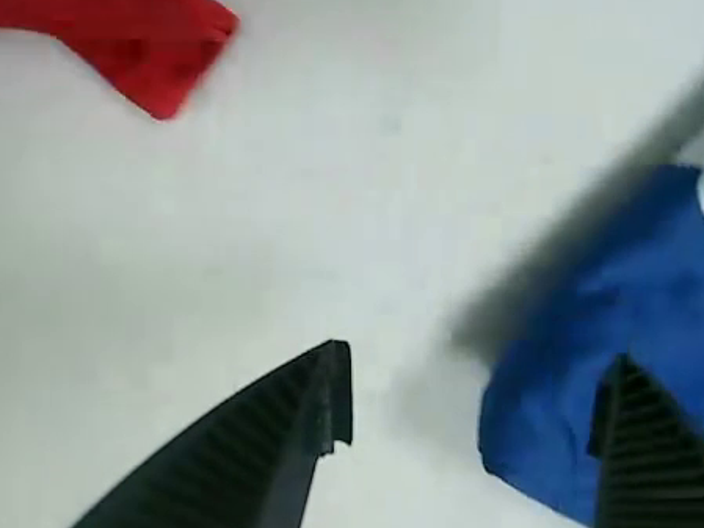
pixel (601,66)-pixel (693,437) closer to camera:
pixel (693,437)
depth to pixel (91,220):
19 cm
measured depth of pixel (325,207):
19 cm
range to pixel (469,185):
19 cm
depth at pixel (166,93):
18 cm
